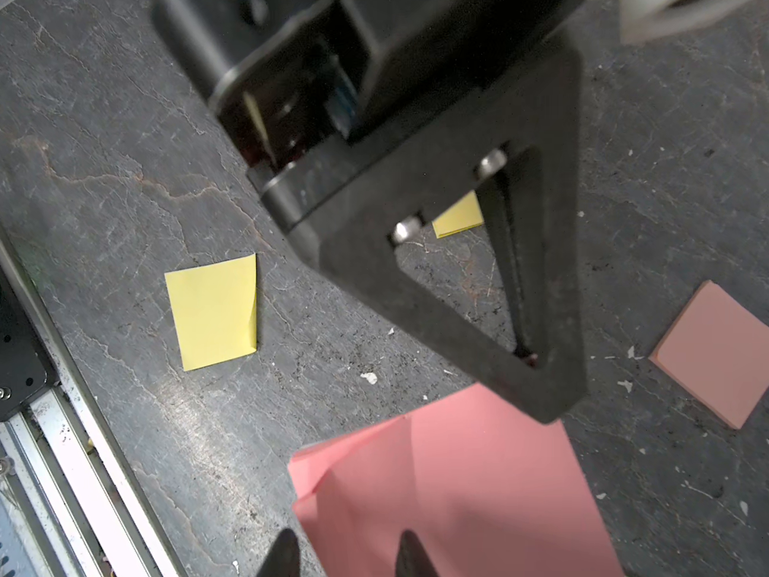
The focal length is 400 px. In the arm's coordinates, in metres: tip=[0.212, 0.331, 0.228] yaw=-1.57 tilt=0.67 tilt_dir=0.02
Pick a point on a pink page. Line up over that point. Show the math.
Pink page: pixel (469, 476)
Going straight down, the gripper lands at: (355, 529)
Error right in the picture ≈ 0.032 m
Error up in the picture ≈ 0.013 m
Picture right, in the arm's axes = (cos(yaw), sin(yaw)) = (cos(-1.57), sin(-1.57)) = (0.001, -1.000)
Picture up, in the arm's axes = (-sin(yaw), cos(yaw)) = (1.000, 0.001)
Move = error right × picture right + error up × picture up = 0.032 × (0.001, -1.000) + 0.013 × (1.000, 0.001) = (0.013, -0.032) m
Target = tip + move = (0.212, 0.331) + (0.013, -0.032) = (0.225, 0.299) m
Distance to move = √(0.013² + (-0.032)²) = 0.035 m
Lined up already (within 0.02 m)? 0.035 ≥ 0.02, so no
